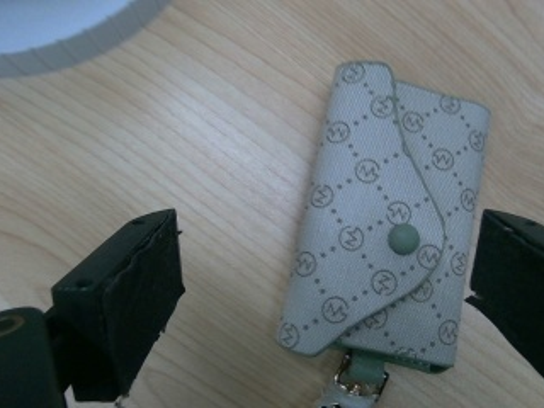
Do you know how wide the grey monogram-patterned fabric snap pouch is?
6.1 cm
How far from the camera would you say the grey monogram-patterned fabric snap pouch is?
12.0 cm
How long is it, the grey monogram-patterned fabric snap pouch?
9.9 cm
